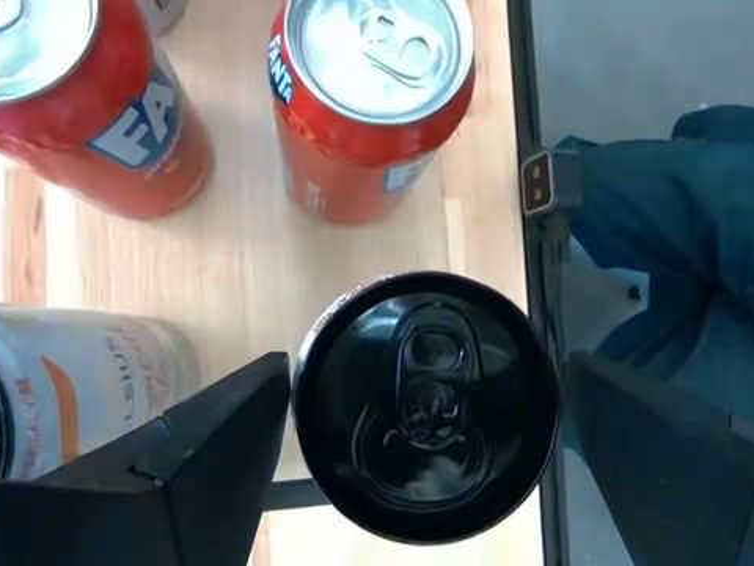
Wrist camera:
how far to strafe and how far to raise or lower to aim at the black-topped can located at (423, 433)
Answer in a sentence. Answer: Correction is 0.3 cm left and 0.8 cm down.
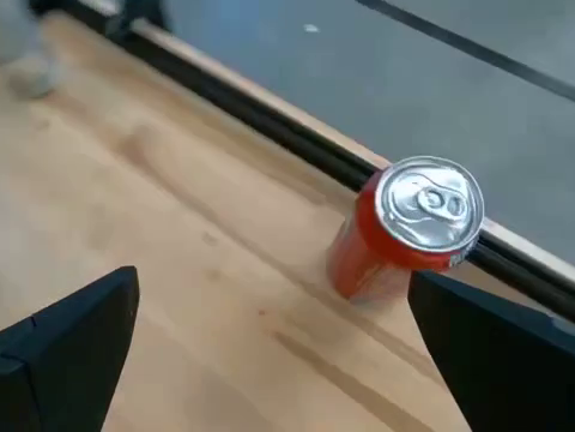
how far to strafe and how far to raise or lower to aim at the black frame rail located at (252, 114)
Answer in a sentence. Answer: Correction is 0.6 cm left and 1.7 cm up.
